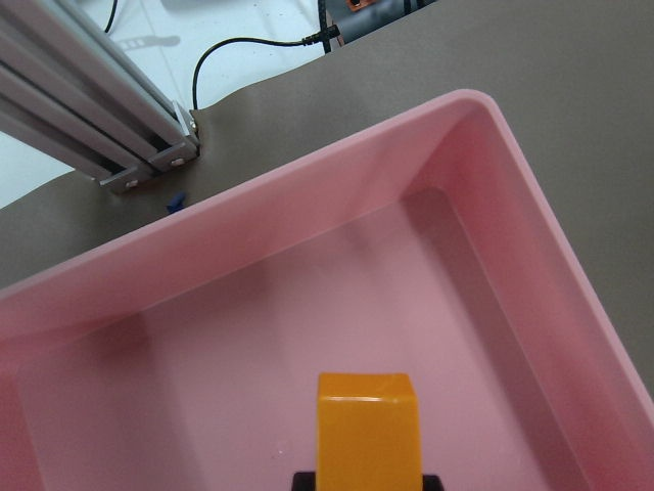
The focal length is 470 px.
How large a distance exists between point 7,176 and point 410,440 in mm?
486

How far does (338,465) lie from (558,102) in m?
0.28

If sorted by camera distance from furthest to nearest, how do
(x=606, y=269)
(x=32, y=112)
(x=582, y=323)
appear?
1. (x=606, y=269)
2. (x=32, y=112)
3. (x=582, y=323)

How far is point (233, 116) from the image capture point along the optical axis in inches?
12.51

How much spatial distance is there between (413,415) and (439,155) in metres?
0.17

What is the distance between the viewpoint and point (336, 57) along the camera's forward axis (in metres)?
0.32

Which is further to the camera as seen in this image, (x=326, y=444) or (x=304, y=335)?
(x=304, y=335)

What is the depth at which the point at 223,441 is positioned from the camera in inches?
11.11

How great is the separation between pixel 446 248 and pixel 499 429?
0.354 ft

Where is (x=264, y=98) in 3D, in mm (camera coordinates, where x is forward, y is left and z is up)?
(319, 43, 98)

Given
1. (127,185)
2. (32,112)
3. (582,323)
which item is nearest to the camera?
(582,323)

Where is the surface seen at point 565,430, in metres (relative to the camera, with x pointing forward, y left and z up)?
(0.263, -0.133, -0.104)

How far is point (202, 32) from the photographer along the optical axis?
457 millimetres

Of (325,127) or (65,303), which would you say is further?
(325,127)

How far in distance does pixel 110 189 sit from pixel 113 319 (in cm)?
8.4

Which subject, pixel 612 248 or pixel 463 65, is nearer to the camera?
pixel 612 248

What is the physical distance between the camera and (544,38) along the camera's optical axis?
30.7cm

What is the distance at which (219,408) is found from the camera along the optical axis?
286mm

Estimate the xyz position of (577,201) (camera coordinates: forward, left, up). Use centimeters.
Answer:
(28.7, -15.2, 2.6)

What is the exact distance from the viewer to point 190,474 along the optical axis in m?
0.28

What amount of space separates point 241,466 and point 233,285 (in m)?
0.11

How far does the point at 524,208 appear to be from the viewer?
0.657 feet

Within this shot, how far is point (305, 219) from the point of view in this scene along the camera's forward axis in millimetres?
266
